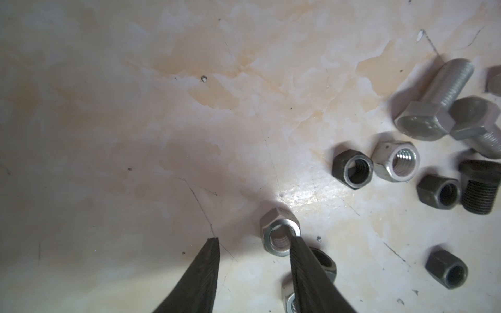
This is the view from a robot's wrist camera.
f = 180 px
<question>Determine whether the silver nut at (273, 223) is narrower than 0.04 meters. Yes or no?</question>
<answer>yes</answer>
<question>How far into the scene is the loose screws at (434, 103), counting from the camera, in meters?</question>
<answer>About 0.101 meters from the camera.</answer>
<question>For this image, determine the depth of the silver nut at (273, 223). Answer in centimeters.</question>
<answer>Around 10.5 centimeters.</answer>
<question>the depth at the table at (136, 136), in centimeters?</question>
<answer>10.2 centimeters.</answer>
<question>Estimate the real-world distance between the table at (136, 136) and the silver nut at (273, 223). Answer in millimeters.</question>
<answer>Around 95 millimeters.</answer>
